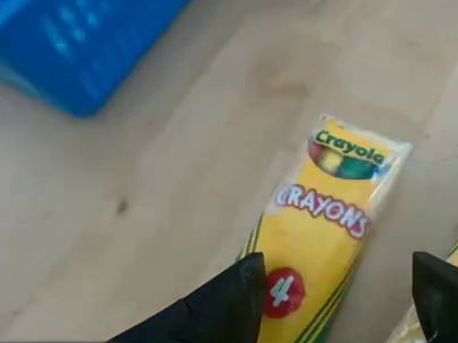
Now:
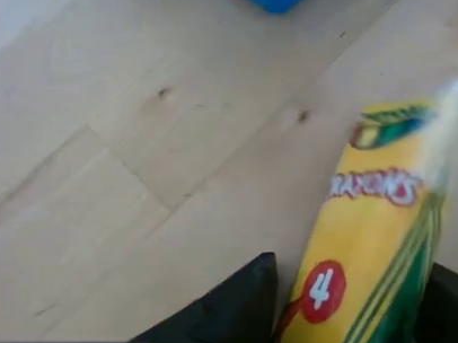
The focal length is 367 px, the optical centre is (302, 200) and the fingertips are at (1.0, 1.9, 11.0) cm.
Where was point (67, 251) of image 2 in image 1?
out of view
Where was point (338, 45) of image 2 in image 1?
[148, 133]
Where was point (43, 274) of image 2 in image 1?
out of view
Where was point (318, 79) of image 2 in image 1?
[133, 169]
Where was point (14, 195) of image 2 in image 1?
out of view
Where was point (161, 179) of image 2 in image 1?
out of view
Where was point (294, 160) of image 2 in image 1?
[122, 250]
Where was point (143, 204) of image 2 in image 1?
out of view
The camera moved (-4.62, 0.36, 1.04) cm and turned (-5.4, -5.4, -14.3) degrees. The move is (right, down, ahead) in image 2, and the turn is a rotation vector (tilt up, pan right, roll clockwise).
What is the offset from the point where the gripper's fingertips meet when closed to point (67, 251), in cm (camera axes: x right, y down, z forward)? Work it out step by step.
In image 1: out of view, so can't triangulate
Depth: about 10.8 cm
Right of the camera = (x - centre x) * depth / focal length = (67 - 302) * 10.8 / 367 = -6.9 cm
Down from the camera = (y - centre y) * depth / focal length = (251 - 200) * 10.8 / 367 = 1.5 cm
From the fingertips = (right, down, depth) - fingertips = (-6.9, 1.5, 10.8) - (1.0, 1.9, 11.0) = (-7.9, -0.4, -0.2) cm
Is that point where the fingertips would close? no
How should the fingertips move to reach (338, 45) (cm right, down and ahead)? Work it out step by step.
In image 1: (148, 133)
Lens distortion: small
With the camera's turn undone = (148, 133) rotated by (5.4, 5.4, 14.3) degrees = (209, 68)
Disparity in x = 209 - 338 = -129 px
Pixels from centre = 209 - 302 = -93 px
Depth = (focal length * move right - pixels from centre * move ahead) / disparity = (367 * (-4.62) - (-93) * 1.04) / (-129) = (-1695.54 - (-96.72)) / (-129) = -1598.82 / (-129) = 12.4 cm
Right of the camera = (x - centre x) * depth / focal length = (338 - 302) * 12.4 / 367 = 1.2 cm
Down from the camera = (y - centre y) * depth / focal length = (45 - 200) * 12.4 / 367 = -5.2 cm
From the fingertips = (right, down, depth) - fingertips = (1.2, -5.2, 12.4) - (1.0, 1.9, 11.0) = (0.2, -7.1, 1.4) cm
Is that point where the fingertips would close? no
